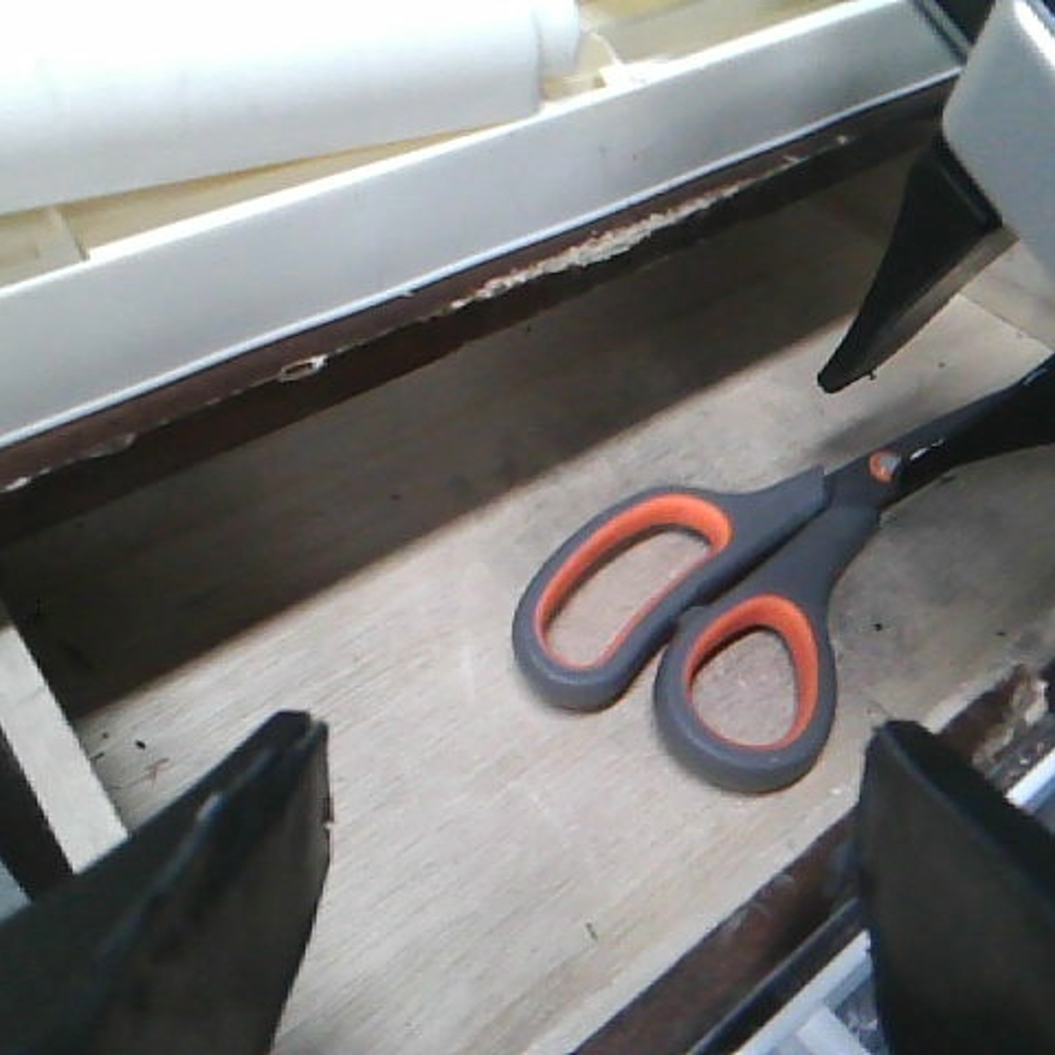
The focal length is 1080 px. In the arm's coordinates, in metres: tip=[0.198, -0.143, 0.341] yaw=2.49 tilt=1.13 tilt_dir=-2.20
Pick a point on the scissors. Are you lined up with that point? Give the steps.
Scissors: pixel (785, 548)
Where the gripper would land if it went straight down: (592, 964)
Offset right in the image ≈ 0.048 m
Offset up in the image ≈ 0.125 m
Image right, in the arm's axes = (cos(yaw), sin(yaw)) = (cos(2.49), sin(2.49)) = (-0.795, 0.606)
Image up, in the arm's axes = (-sin(yaw), cos(yaw)) = (-0.606, -0.795)
Move = offset right × image right + offset up × image up = 0.048 × (-0.795, 0.606) + 0.125 × (-0.606, -0.795) = (-0.114, -0.070) m
Target = tip + move = (0.198, -0.143) + (-0.114, -0.070) = (0.084, -0.213) m
Length of the move = √((-0.114)² + (-0.070)²) = 0.134 m
Lined up (within 0.02 m)? 0.134 ≥ 0.02, so no
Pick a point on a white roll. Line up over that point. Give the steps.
White roll: pixel (183, 91)
Where the gripper would land if it went straight down: (592, 964)
Offset right in the image ≈ -0.065 m
Offset up in the image ≈ 0.104 m
Image right, in the arm's axes = (cos(yaw), sin(yaw)) = (cos(2.49), sin(2.49)) = (-0.795, 0.606)
Image up, in the arm's axes = (-sin(yaw), cos(yaw)) = (-0.606, -0.795)
Move = offset right × image right + offset up × image up = -0.065 × (-0.795, 0.606) + 0.104 × (-0.606, -0.795) = (-0.011, -0.122) m
Target = tip + move = (0.198, -0.143) + (-0.011, -0.122) = (0.187, -0.265) m
Length of the move = √((-0.011)² + (-0.122)²) = 0.122 m
Lined up before moving (within 0.02 m)? 0.122 ≥ 0.02, so no
